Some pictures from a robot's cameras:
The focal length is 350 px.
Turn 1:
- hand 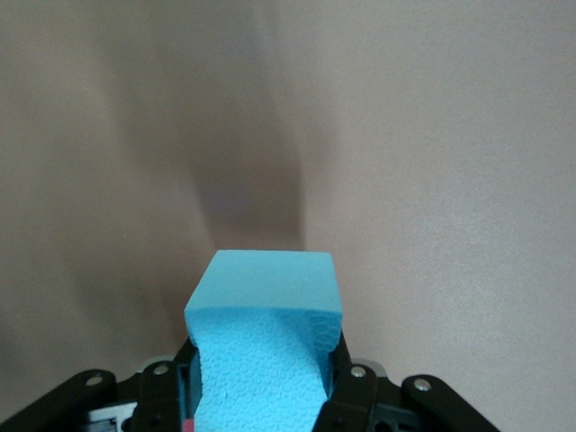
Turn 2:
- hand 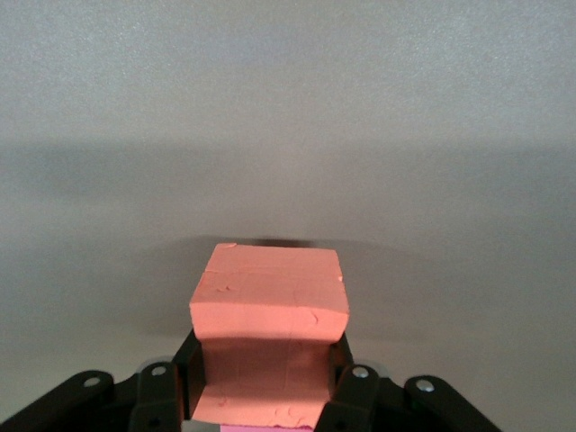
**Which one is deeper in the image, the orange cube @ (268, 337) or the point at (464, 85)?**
The point at (464, 85) lies farther out.

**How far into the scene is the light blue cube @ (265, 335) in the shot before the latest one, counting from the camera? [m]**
About 0.125 meters from the camera.

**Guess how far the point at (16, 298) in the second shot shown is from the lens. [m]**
The camera is 0.226 meters from the point at (16, 298) in the second shot shown.

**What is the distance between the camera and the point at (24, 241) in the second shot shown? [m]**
The depth is 0.214 meters.

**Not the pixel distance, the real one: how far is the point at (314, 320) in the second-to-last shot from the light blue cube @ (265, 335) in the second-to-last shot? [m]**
0.018 meters

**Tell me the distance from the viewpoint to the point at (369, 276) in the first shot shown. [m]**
The camera is 0.243 meters from the point at (369, 276) in the first shot shown.

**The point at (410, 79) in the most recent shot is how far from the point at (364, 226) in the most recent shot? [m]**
Somewhere around 0.083 meters.

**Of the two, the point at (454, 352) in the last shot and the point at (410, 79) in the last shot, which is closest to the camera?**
The nearer one is the point at (410, 79) in the last shot.

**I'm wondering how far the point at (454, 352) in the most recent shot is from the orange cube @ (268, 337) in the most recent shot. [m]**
About 0.161 meters apart.

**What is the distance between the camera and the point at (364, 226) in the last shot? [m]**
The camera is 0.206 meters from the point at (364, 226) in the last shot.

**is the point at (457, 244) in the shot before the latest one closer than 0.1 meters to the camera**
no

